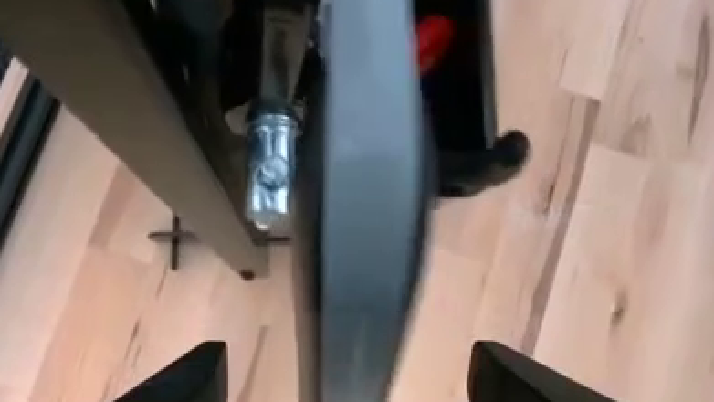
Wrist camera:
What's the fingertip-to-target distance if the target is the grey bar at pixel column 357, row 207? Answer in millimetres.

49

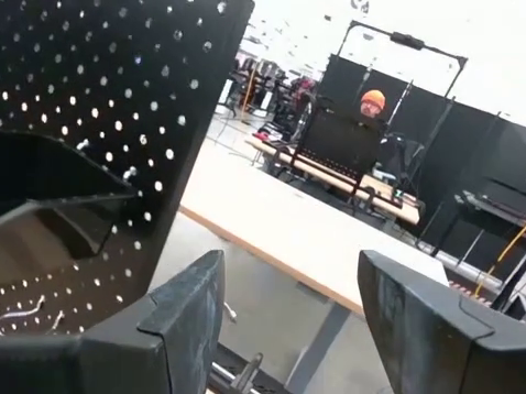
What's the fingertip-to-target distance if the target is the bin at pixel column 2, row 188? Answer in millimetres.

236

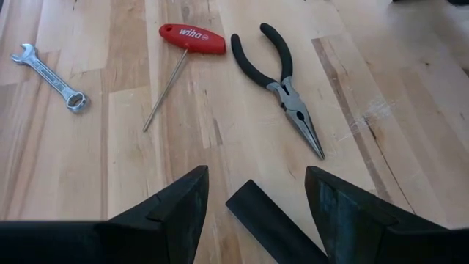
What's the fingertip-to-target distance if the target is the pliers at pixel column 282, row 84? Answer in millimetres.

139

